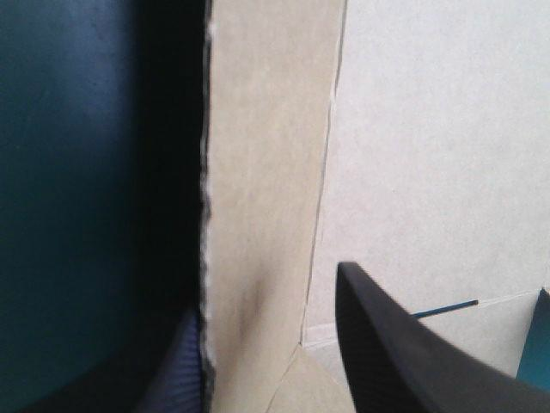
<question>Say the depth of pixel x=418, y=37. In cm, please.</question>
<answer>18.9</answer>
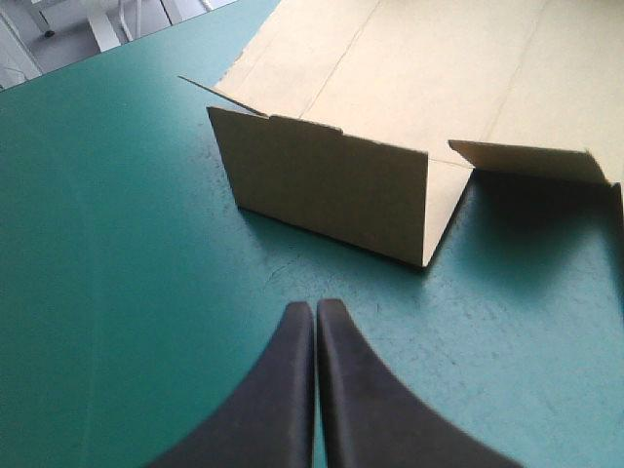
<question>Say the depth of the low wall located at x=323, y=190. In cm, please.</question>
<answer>35.2</answer>
